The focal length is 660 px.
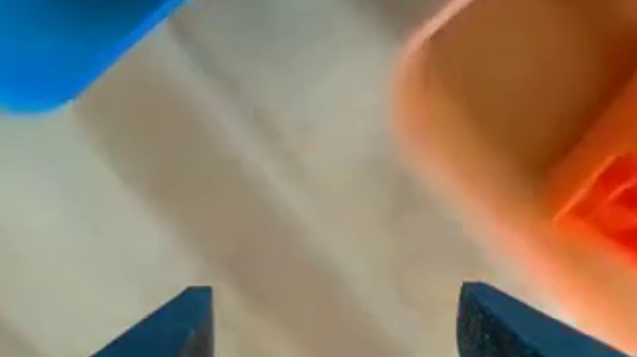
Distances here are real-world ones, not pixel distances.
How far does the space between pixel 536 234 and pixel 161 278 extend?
0.127 meters

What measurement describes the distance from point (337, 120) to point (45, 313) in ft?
0.423

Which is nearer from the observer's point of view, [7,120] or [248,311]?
[7,120]

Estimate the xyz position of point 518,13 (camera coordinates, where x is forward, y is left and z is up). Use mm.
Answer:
(190, -56, 46)

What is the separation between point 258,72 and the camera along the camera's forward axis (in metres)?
0.199

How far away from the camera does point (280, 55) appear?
197mm

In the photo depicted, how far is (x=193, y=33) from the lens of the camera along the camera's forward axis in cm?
19.5

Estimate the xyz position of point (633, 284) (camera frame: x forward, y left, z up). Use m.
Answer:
(0.220, -0.103, -0.035)

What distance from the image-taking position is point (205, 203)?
8.52 inches

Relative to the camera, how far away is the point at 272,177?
212mm

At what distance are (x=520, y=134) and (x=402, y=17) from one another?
5.1cm

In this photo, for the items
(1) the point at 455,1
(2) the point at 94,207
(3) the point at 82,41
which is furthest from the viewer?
(2) the point at 94,207

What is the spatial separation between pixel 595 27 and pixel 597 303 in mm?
92

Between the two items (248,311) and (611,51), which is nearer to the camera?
(611,51)

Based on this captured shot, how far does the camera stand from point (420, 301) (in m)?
0.228

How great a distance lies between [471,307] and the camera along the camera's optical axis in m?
0.099

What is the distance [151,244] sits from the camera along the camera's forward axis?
8.76 inches

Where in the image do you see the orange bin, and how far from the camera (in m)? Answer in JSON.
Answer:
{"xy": [471, 96], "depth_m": 0.199}
